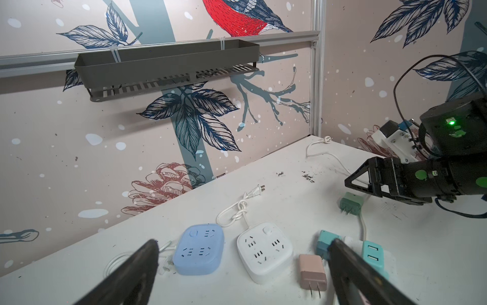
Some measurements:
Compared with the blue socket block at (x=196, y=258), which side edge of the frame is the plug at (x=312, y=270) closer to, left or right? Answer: right
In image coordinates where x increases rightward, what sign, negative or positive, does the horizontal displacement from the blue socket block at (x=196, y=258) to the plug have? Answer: positive
